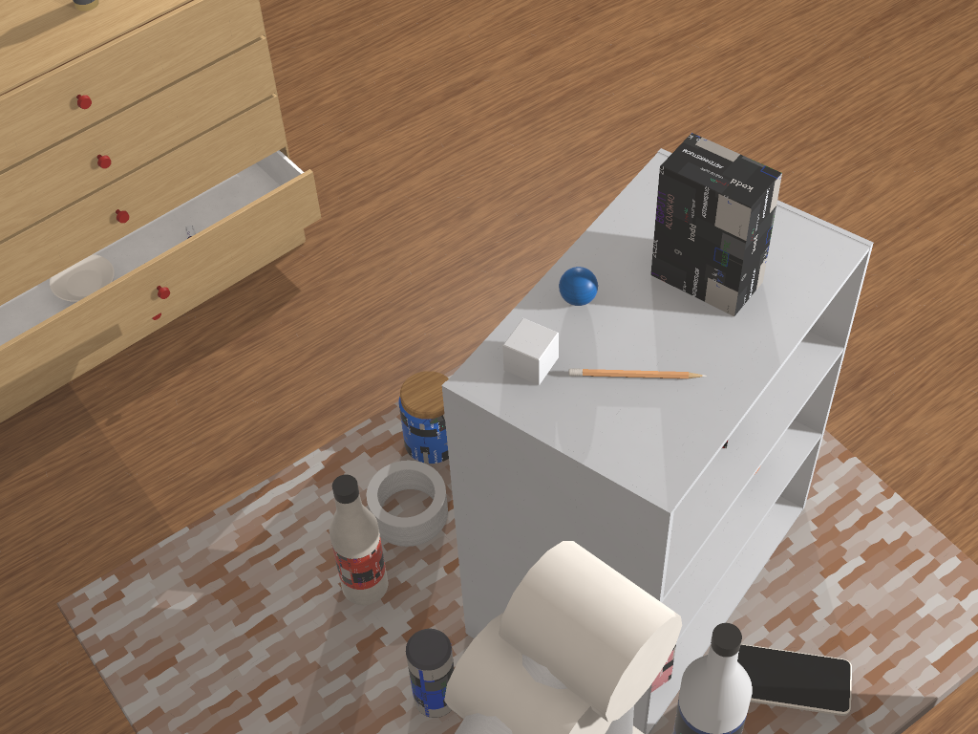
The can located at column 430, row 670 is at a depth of 1.60 metres.
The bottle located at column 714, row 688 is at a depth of 1.47 metres.
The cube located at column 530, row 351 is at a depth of 1.35 metres.
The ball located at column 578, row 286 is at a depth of 1.40 metres.
